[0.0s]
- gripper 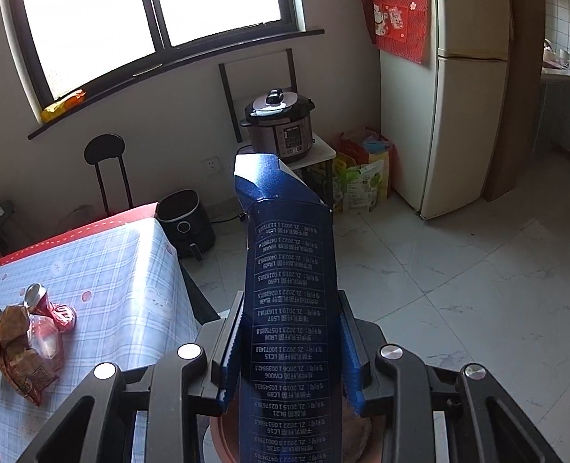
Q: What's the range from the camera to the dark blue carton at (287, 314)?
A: approx. 0.096m
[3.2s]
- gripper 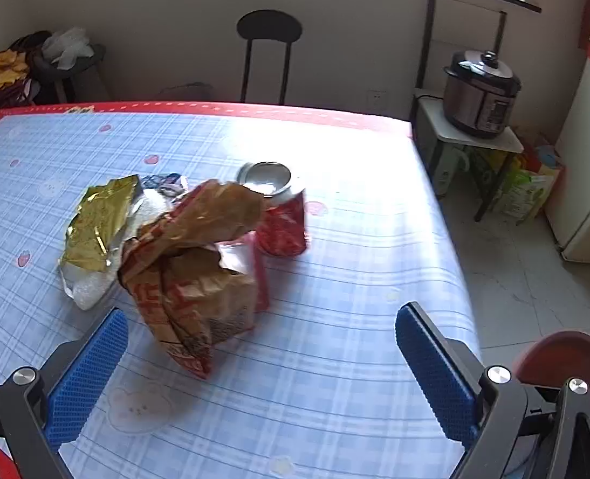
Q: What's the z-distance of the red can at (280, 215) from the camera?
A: approx. 0.284m
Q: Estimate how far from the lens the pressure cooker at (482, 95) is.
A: approx. 0.881m
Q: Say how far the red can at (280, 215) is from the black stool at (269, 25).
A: approx. 0.963m
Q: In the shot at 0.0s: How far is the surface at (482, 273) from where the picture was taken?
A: approx. 1.116m
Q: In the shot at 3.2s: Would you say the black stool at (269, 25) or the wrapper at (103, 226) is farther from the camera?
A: the black stool
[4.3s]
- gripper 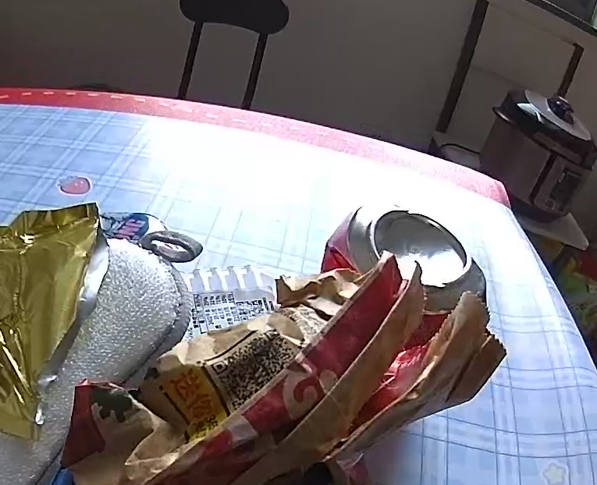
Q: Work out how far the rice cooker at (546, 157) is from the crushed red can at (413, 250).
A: approx. 0.967m
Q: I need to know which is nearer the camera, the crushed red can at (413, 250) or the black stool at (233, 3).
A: the crushed red can
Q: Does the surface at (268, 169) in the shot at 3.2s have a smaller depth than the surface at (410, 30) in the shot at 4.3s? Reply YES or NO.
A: YES
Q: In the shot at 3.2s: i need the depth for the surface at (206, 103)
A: approx. 0.579m
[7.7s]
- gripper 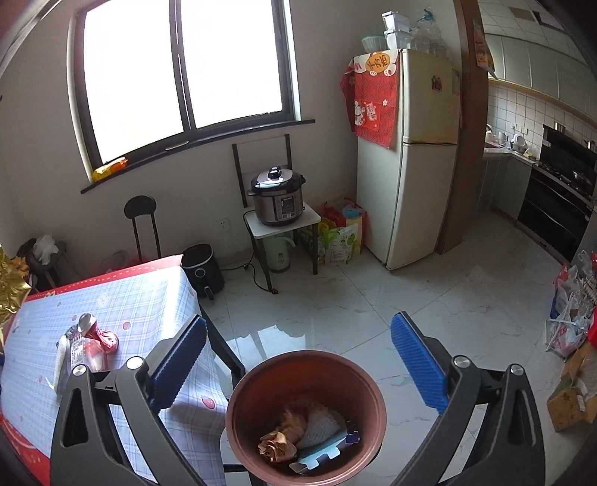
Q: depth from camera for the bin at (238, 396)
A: approx. 0.322m
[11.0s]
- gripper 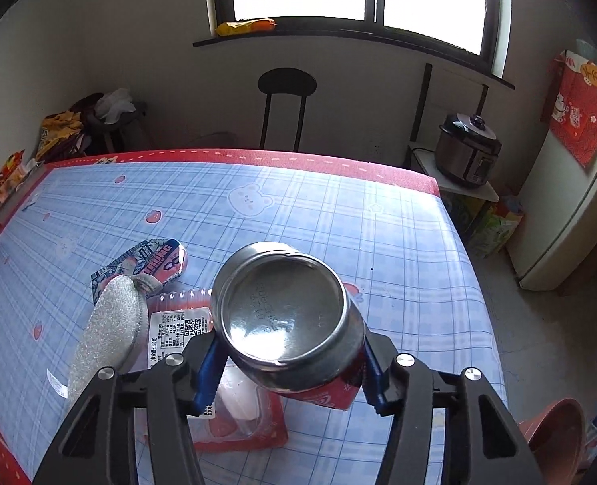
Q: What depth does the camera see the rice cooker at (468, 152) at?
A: approx. 0.721m
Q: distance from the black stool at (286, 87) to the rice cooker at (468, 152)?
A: approx. 0.737m
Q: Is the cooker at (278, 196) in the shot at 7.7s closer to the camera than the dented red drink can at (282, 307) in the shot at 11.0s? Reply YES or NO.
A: NO
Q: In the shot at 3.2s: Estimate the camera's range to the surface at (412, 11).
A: approx. 1.003m
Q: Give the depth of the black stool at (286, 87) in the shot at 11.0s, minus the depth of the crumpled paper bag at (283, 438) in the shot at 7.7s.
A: 0.530m
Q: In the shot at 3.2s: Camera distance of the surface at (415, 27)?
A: approx. 1.055m
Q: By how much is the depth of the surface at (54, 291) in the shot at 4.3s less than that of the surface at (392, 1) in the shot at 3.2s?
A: 0.812m
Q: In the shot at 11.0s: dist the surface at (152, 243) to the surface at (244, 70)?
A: approx. 1.020m
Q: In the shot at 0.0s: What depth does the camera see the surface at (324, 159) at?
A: approx. 1.201m
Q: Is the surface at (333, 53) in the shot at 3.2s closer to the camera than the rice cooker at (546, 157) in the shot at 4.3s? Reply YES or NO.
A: NO
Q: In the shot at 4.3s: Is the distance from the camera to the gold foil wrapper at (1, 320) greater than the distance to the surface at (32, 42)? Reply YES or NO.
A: NO
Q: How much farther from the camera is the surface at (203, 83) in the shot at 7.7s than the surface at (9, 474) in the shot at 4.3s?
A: 0.921m
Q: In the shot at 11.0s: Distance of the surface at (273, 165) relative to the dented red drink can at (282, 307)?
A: approx. 0.308m
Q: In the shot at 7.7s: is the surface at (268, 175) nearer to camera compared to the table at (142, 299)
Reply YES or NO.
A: NO
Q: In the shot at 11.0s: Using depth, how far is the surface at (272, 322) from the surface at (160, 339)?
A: approx. 0.114m
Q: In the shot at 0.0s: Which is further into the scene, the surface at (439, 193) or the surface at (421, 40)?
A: the surface at (439, 193)
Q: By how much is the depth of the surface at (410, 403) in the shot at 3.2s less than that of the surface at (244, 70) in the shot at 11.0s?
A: 0.657m
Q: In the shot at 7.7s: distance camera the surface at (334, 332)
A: approx. 1.166m
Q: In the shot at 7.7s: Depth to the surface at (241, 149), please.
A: approx. 1.269m
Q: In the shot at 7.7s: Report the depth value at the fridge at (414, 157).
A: approx. 1.000m
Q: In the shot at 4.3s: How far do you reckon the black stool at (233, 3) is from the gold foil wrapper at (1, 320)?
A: approx. 0.970m
